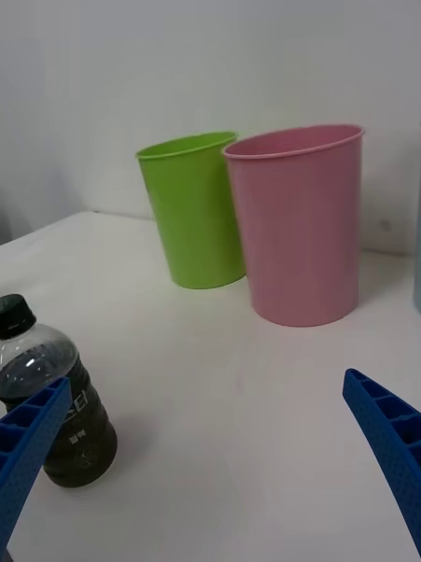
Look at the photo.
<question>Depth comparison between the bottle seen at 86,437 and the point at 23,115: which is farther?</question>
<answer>The point at 23,115.</answer>
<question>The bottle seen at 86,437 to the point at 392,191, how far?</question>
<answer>52.4 cm.</answer>
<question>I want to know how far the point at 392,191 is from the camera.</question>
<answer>55.2 cm.</answer>
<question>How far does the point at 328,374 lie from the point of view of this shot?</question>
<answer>39.4 cm.</answer>
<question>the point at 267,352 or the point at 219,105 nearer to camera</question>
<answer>The point at 267,352.</answer>
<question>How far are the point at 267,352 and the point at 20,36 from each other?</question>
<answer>112.1 cm.</answer>
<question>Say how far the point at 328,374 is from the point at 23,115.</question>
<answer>126.9 cm.</answer>
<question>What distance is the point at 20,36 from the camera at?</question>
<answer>100.0 cm.</answer>
